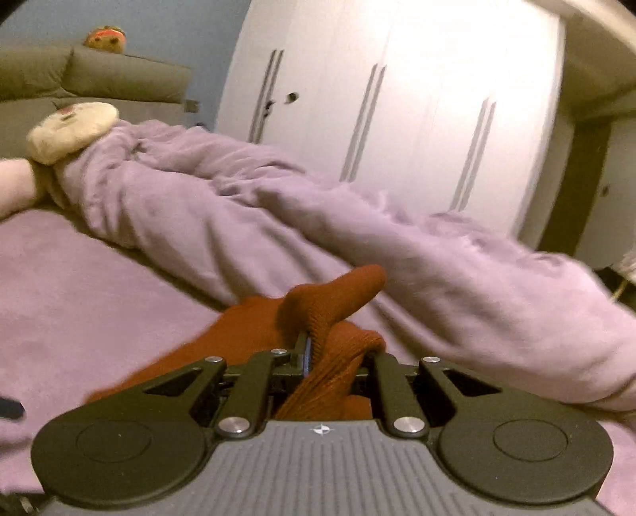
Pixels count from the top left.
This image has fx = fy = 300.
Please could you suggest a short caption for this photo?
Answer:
Gripper pinching cloth on a bed
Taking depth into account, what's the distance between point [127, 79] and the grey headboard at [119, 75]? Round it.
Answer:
Between point [127, 79] and the grey headboard at [119, 75], the distance is 7 cm.
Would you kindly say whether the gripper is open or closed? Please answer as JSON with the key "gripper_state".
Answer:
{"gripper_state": "closed"}
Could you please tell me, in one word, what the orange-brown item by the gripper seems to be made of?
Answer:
Fabric
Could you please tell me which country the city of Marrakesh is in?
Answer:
Marrakesh is in Morocco.
